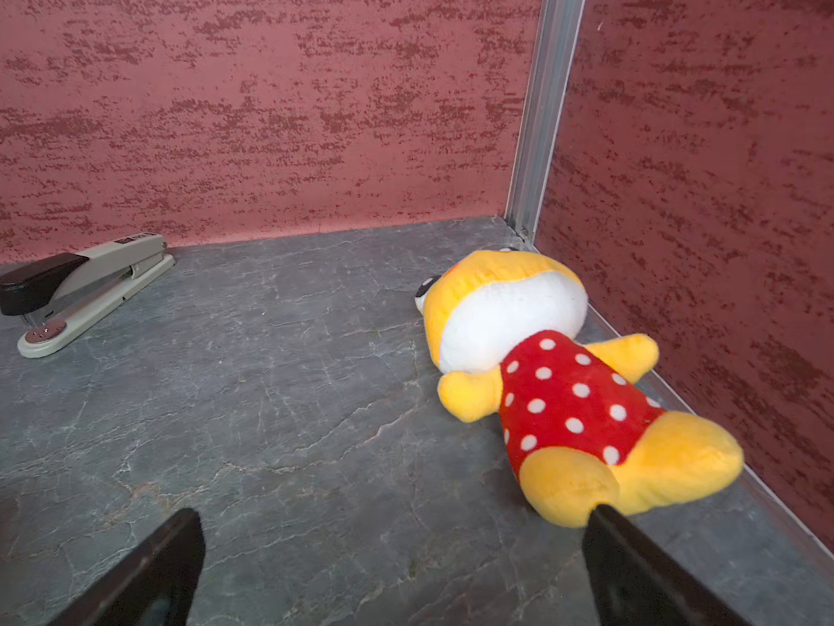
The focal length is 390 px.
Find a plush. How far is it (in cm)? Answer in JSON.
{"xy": [599, 446], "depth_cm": 18.7}
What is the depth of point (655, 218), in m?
0.35
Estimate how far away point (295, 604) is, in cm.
18.7
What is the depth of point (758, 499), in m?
0.28
